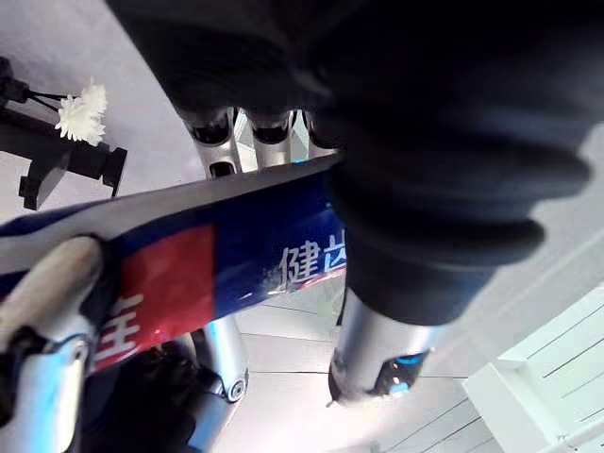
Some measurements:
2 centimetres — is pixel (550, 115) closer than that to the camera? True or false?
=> false
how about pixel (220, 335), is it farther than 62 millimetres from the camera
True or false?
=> true
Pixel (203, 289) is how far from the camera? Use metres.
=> 0.110 metres
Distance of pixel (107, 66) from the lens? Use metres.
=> 0.342 metres
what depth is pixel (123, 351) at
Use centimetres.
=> 10.0 centimetres
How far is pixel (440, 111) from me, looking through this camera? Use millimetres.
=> 52 millimetres
